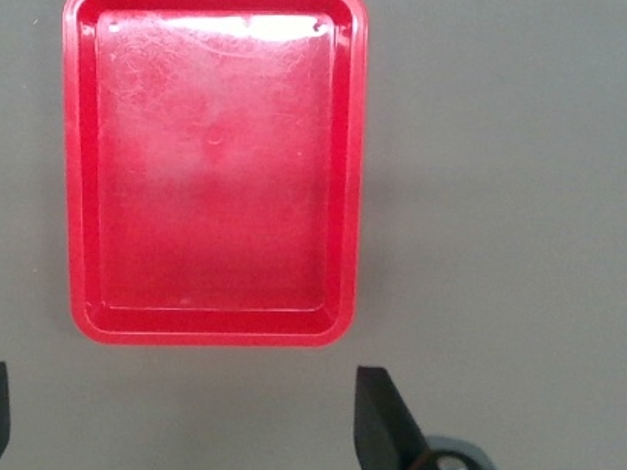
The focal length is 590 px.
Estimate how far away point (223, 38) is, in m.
0.537
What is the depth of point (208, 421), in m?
0.597
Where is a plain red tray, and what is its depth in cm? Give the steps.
Location: (214, 93)
Edge pixels: (67, 161), (360, 161)
Apparent size = 360 - 67 = 293 px
Actual size ≈ 26.1 cm
Distance = focal length * actual size / apparent size = 590 * 26.1 / 293 = 52.6 cm
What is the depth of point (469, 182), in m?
0.559
